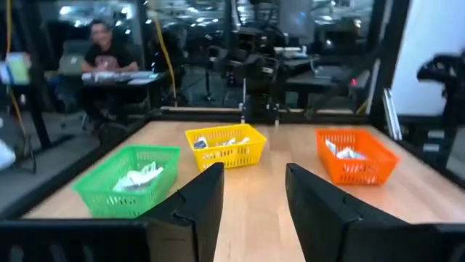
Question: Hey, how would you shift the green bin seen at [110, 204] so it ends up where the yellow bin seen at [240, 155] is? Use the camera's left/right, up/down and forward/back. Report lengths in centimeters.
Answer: right 19.1 / up 5.9 / forward 13.7

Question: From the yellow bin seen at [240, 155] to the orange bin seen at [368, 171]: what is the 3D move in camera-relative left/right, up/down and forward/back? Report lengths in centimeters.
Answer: right 22.5 / down 2.3 / back 6.5

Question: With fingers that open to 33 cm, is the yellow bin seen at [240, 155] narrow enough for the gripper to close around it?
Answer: yes

